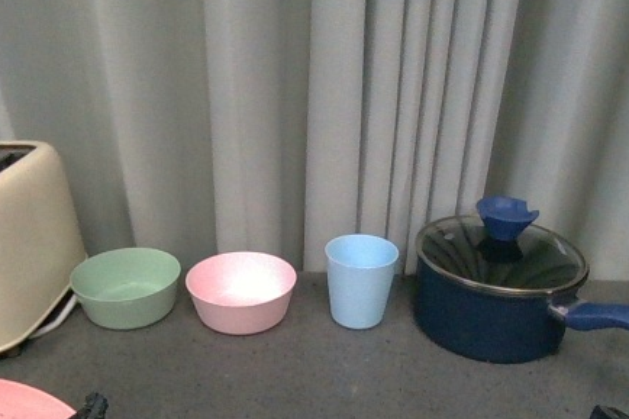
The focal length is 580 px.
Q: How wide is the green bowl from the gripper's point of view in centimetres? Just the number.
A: 10.9
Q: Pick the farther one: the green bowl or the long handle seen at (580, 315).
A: green bowl
